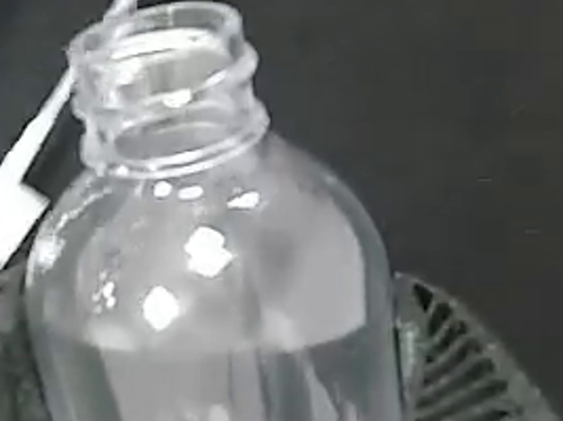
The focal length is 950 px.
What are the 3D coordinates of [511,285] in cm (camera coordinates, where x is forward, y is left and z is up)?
(26.5, -6.2, -2.0)

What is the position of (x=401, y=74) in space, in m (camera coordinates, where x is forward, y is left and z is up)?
(0.262, -0.033, 0.037)

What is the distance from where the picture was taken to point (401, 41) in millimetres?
262

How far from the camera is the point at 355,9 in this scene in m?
0.260

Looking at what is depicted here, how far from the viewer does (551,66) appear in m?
0.269

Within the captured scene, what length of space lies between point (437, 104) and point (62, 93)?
10.1cm

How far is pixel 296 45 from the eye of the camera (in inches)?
10.11

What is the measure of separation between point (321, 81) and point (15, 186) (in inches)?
3.36

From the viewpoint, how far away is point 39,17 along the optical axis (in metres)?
0.245

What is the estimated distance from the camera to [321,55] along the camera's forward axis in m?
0.258

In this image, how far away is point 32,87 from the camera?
0.801 feet

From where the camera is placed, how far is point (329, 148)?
25.8cm

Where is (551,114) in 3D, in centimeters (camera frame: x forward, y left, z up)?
(26.9, -7.4, 2.7)

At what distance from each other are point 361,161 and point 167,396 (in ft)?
0.494

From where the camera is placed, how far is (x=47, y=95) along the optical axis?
0.803 feet
